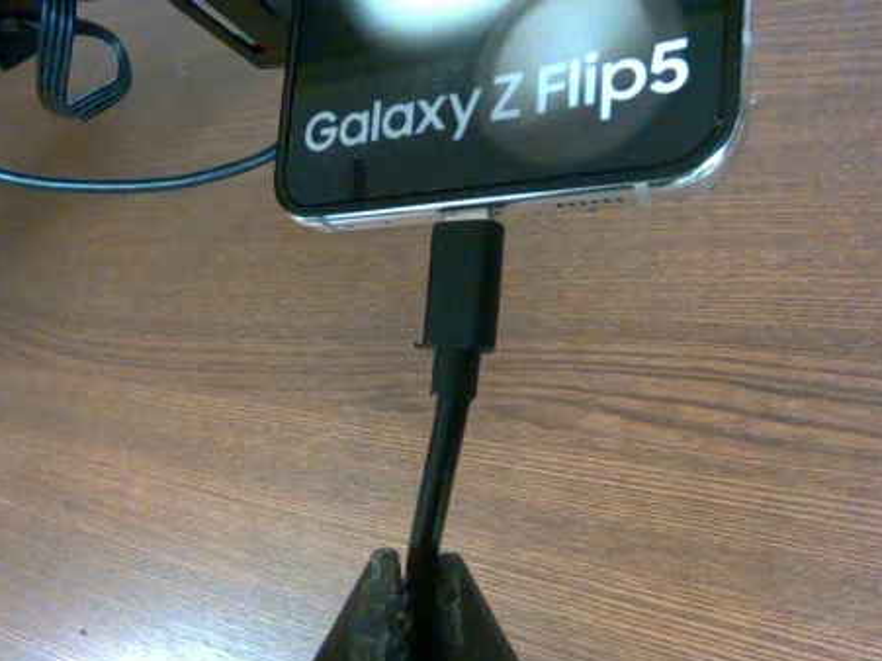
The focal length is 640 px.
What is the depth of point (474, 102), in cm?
8.3
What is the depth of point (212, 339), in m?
0.404
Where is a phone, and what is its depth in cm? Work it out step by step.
Pixel: (474, 108)
Opposite edges: (282, 115), (744, 115)
Apparent size = 744 - 282 = 462 px
Physical size ≈ 6.2 cm
Depth = focal length · physical size / apparent size = 640 · 6.2 / 462 = 8.6 cm
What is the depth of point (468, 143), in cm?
8.2
